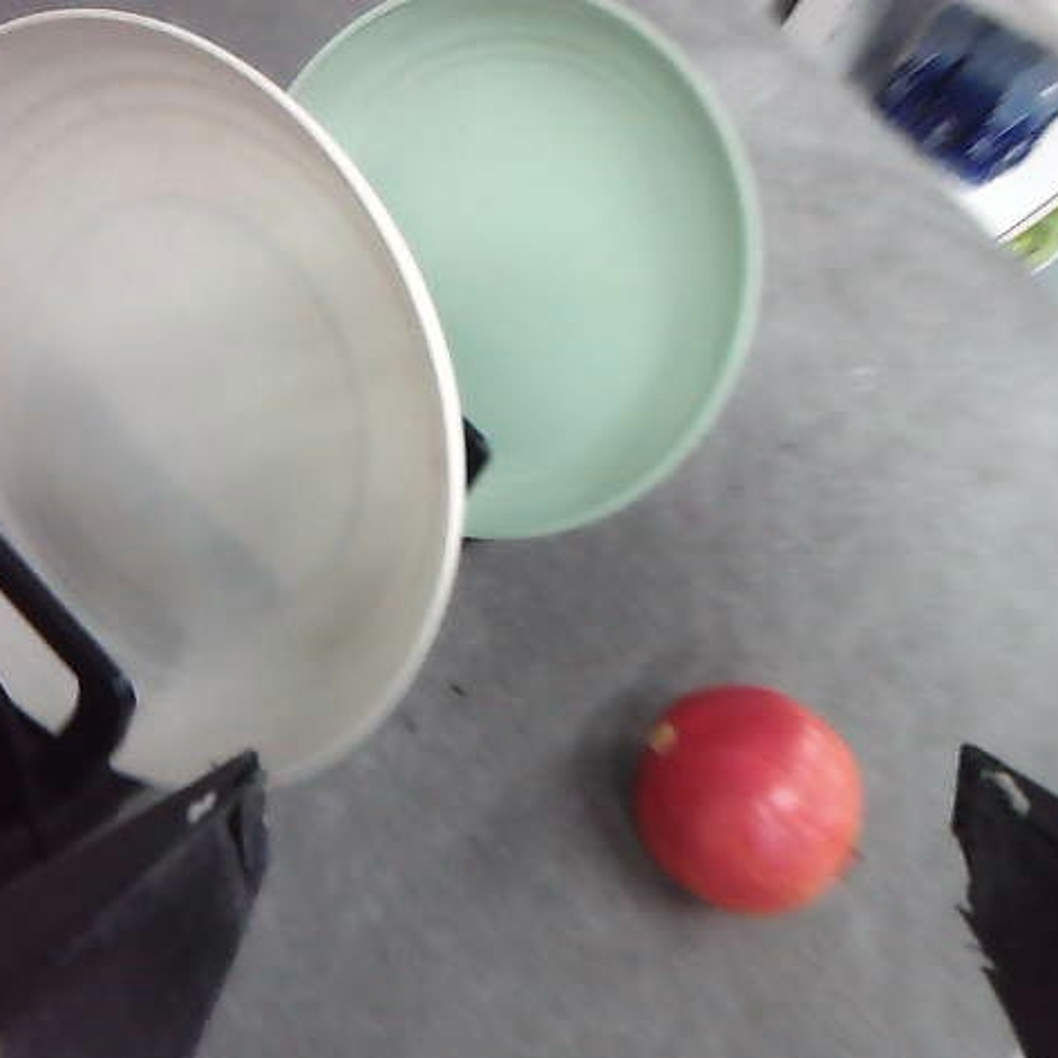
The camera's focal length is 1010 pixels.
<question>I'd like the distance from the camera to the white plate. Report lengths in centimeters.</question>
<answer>31.9 centimeters</answer>
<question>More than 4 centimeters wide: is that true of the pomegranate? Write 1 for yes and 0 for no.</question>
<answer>1</answer>
